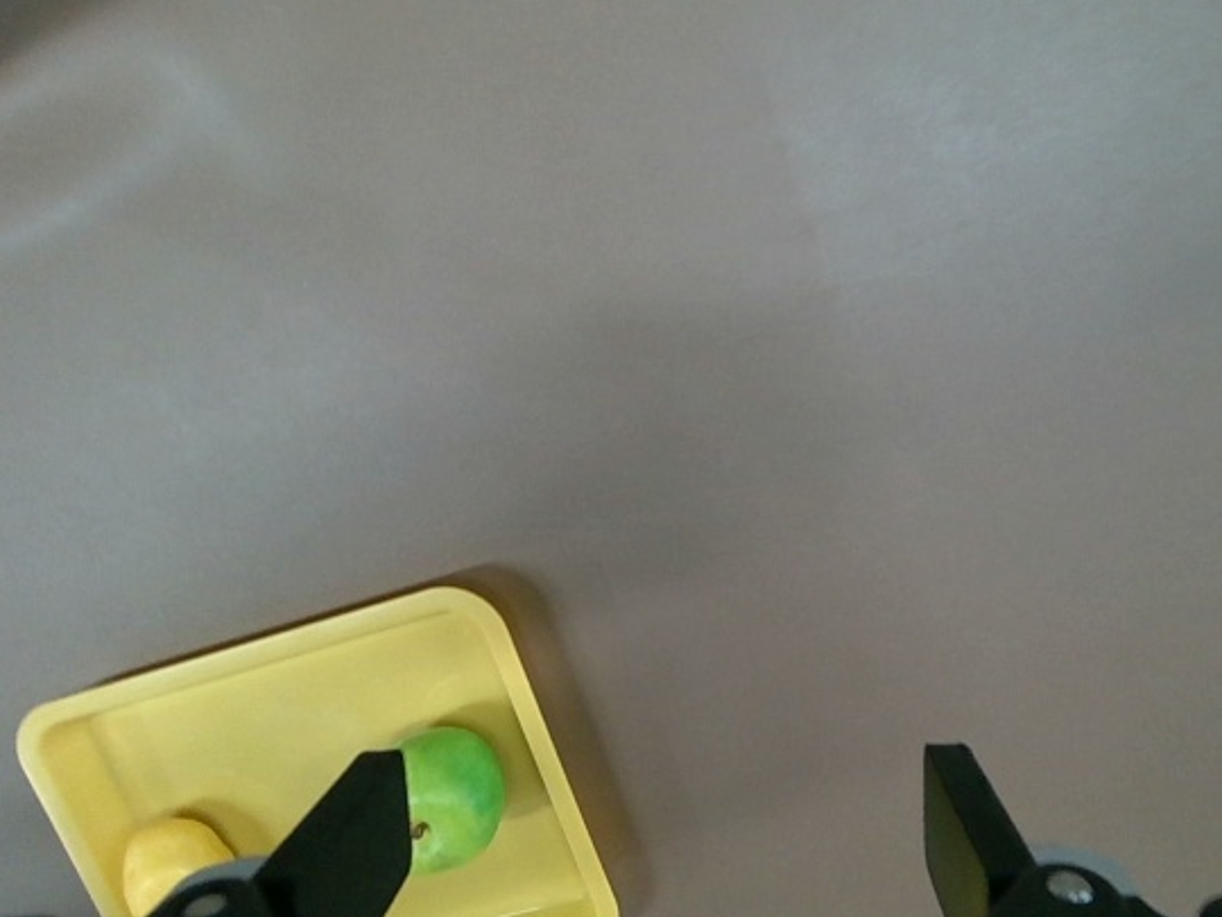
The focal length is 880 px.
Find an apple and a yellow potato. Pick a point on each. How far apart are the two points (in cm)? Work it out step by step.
Apple: pixel (451, 764), depth: about 50.3 cm
Yellow potato: pixel (173, 847), depth: about 54.5 cm
Gap in the image plane: about 20.1 cm
Depth gap = 54.5 - 50.3 = 4.2 cm
Straight-line distance = sqrt(gap in the image plane^2 + depth gap^2) = sqrt(20.1^2 + 4.2^2) = 20.5 cm
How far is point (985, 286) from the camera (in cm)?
47.8
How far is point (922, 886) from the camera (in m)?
0.560
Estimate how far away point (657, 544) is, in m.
0.523
